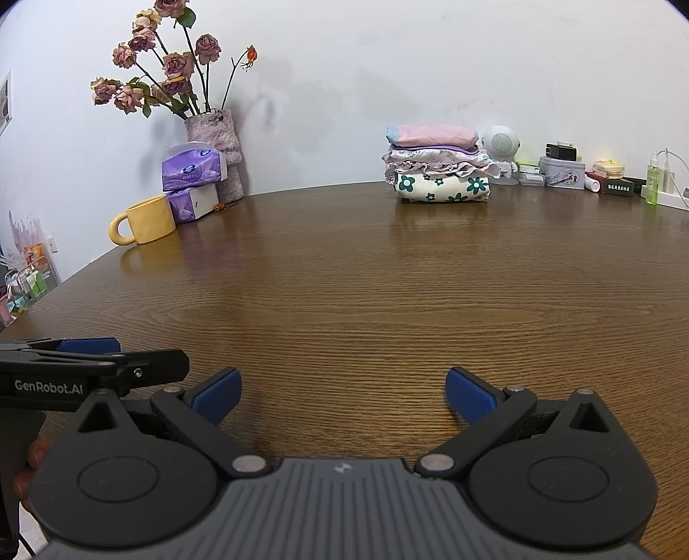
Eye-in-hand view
Need depth of the point at (560, 290) from the camera. (in millimeters) Roughly is fine. Return JSON.

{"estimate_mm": 224}

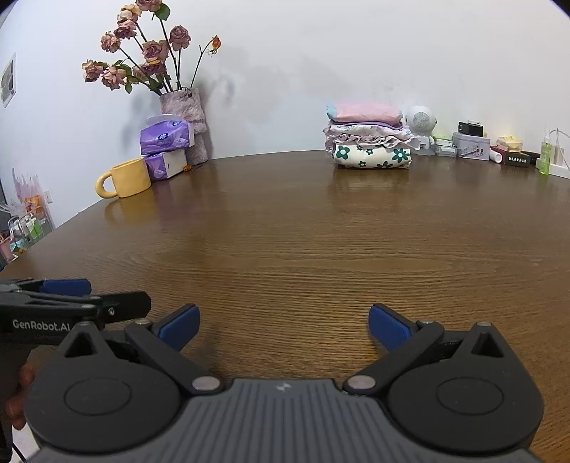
Need depth of the point at (462, 271) from the camera. (in millimeters) Roughly is fine. Return JSON.

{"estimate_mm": 190}

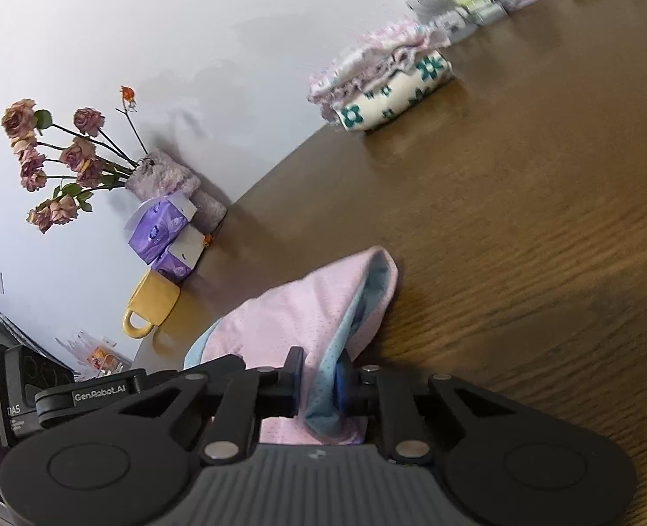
Need depth of the point at (342, 143) from the camera. (in millimeters) Roughly is fine. Return JSON.

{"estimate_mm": 442}

